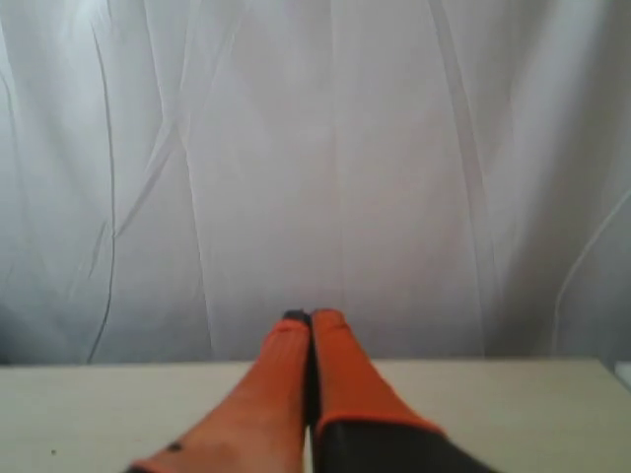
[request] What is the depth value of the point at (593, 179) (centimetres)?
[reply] The camera is 73.9 cm from the point at (593, 179).
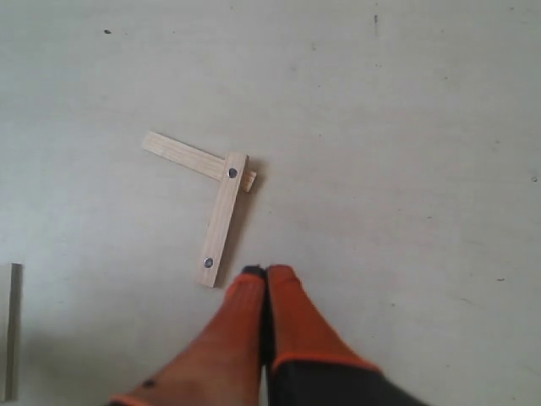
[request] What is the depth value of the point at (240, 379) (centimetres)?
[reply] The camera is 6.5 cm from the point at (240, 379).
